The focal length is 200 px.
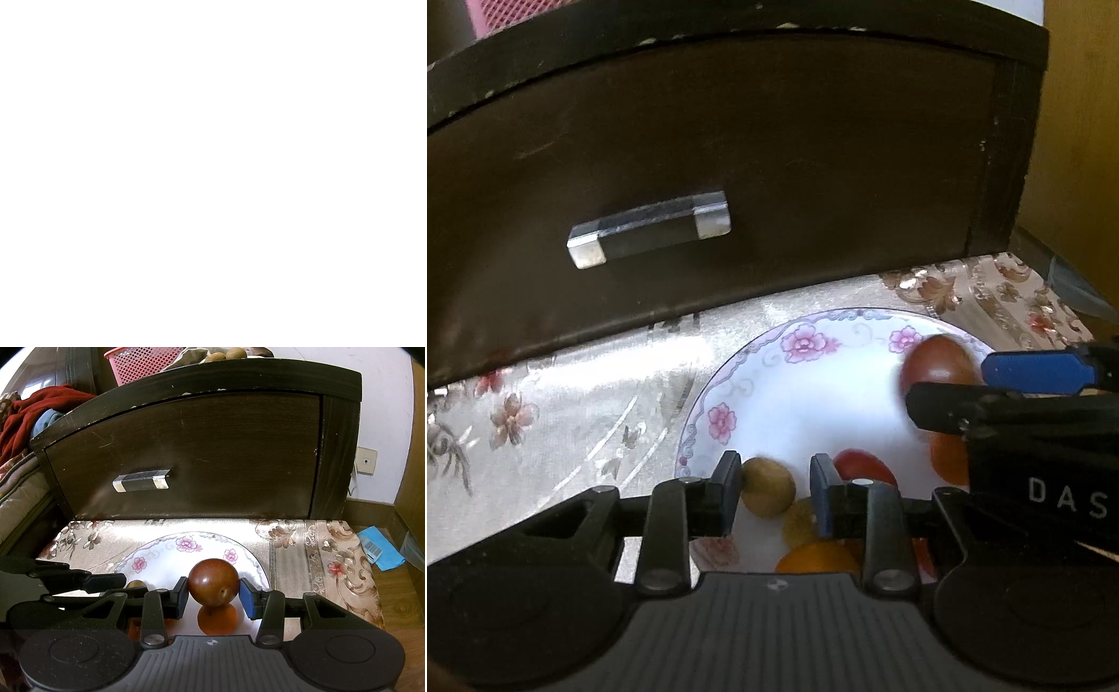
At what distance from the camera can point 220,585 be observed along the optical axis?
0.125 metres

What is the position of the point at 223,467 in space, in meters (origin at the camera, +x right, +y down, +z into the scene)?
(0.012, -0.078, 0.222)

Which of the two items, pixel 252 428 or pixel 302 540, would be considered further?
pixel 302 540

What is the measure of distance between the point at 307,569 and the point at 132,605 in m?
0.188

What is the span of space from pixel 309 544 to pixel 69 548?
1.312ft

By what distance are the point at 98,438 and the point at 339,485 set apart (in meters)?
0.324

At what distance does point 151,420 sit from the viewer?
0.195 metres

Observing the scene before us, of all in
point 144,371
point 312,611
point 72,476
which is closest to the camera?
point 312,611

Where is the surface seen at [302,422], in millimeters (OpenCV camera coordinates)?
(91, -115, 163)

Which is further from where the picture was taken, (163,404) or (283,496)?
(283,496)

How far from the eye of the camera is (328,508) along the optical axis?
22.1 cm

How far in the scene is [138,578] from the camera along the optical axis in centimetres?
21.9

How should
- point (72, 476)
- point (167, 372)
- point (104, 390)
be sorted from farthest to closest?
point (104, 390) > point (72, 476) > point (167, 372)

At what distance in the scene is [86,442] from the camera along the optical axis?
22.6 cm

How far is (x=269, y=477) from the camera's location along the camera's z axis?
0.217 m

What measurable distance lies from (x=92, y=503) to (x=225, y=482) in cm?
24.8

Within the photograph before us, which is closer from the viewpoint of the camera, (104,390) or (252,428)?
(252,428)

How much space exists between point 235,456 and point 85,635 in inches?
8.32

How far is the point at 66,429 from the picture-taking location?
21.0 centimetres

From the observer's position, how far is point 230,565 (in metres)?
0.136

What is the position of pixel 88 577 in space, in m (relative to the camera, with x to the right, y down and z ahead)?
(-0.113, 0.039, 0.149)

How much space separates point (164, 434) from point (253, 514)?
0.152 m

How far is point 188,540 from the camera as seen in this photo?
0.233 meters
